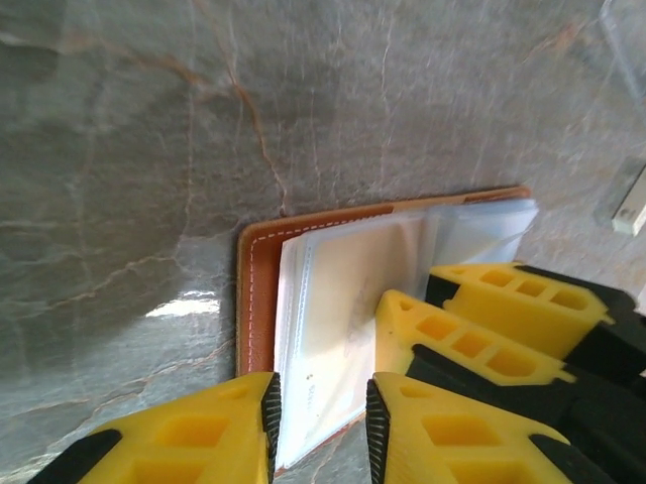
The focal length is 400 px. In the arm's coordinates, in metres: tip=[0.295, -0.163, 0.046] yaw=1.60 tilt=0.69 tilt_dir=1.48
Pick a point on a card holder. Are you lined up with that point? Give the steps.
Card holder: at (257, 292)
Spot straight below the gripper: (252, 319)
Offset right in the image: about 0.002 m
Offset up in the image: about 0.008 m
Image right, in the arm's axes = (cos(yaw), sin(yaw)) = (cos(1.60), sin(1.60)) = (-0.029, 1.000)
Image up, in the arm's axes = (-sin(yaw), cos(yaw)) = (-1.000, -0.029)
Move = offset right * image right + offset up * image up = 0.002 * (-0.029, 1.000) + 0.008 * (-1.000, -0.029) = (-0.008, 0.002) m
New position = tip + move = (0.295, -0.163) + (-0.008, 0.002) = (0.287, -0.161) m
Length of the move = sqrt((-0.008)^2 + 0.002^2) = 0.008 m
Lined up (within 0.02 m)? 0.008 < 0.02, so yes
